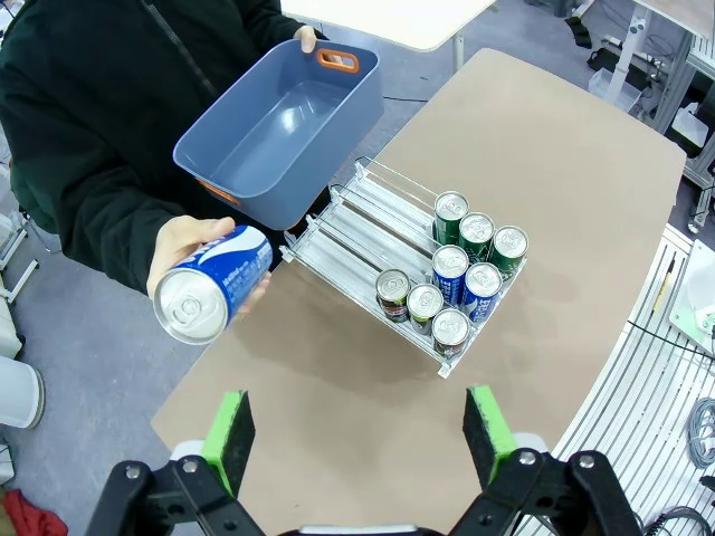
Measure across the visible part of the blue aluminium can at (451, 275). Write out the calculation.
True size ≈ 4.4 cm
Edge pixels: (432, 275), (464, 275)
Size in pixels = 464 - 432 = 32 px
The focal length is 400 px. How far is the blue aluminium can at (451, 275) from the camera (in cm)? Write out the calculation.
Distance = focal length · true size / size in pixels = 400 · 4.4 / 32 = 55.0 cm
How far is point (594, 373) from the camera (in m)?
0.584
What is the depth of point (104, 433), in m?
1.580
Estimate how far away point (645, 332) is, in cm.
70.5
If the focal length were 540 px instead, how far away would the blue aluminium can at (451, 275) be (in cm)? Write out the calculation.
Distance = focal length · true size / size in pixels = 540 · 4.4 / 32 = 74.2 cm
